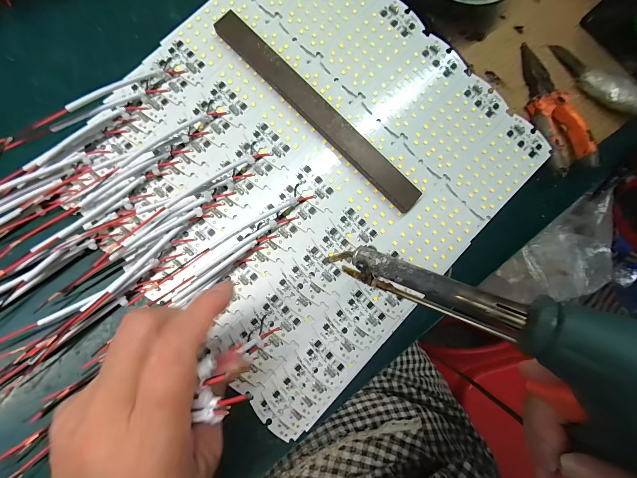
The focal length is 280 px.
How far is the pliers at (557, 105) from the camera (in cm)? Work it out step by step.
Edge pixels: (523, 43), (576, 162)
True size parallel to the image plane ≈ 13.5 cm
Size in the image = √((576 - 523)² + (162 - 43)²) = 130 px
Distance from the camera = focal length · true size / size in the image = 280 · 13.5 / 130 = 29.1 cm
